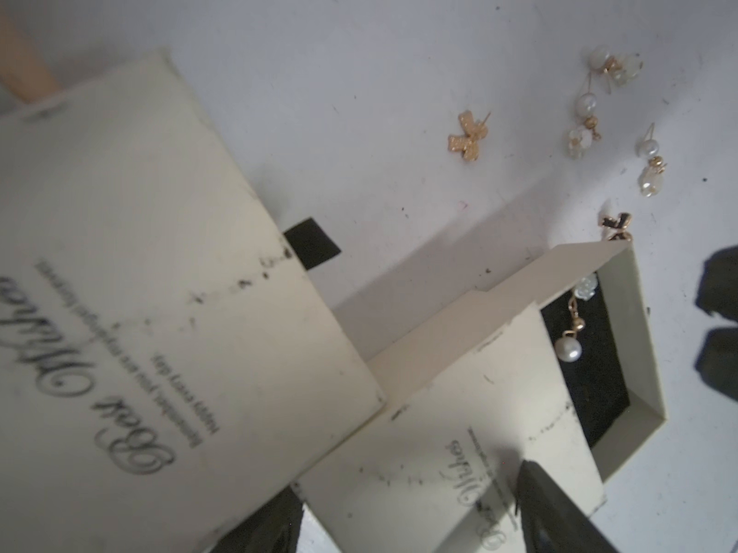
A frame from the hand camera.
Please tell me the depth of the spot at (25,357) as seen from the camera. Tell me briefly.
Somewhere near 6 centimeters.

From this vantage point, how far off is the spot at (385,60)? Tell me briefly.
Close to 10 centimeters.

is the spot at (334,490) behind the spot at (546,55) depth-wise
no

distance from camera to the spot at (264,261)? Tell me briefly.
Estimated at 7 centimeters.

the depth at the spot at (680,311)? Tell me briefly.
It's about 17 centimeters away.

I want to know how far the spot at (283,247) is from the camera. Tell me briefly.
7 centimeters, roughly.

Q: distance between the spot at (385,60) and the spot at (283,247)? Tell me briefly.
They're about 8 centimeters apart.

